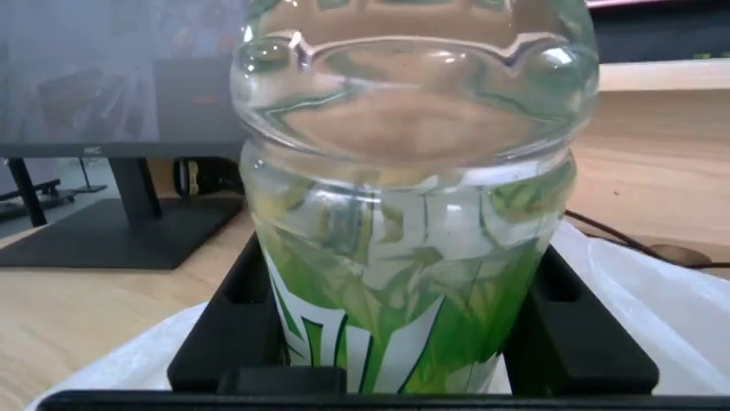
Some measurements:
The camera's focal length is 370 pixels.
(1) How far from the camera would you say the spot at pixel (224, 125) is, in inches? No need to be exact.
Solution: That's 17 inches.
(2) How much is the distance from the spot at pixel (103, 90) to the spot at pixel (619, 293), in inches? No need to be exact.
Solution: 20 inches
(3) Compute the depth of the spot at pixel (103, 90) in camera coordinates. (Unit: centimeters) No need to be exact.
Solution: It's about 41 centimeters away.
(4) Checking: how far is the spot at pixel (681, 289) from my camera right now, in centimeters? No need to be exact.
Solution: Around 20 centimeters.
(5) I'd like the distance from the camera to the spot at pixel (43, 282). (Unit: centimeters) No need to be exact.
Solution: The spot at pixel (43, 282) sits about 38 centimeters away.
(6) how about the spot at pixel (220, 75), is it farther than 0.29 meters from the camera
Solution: Yes
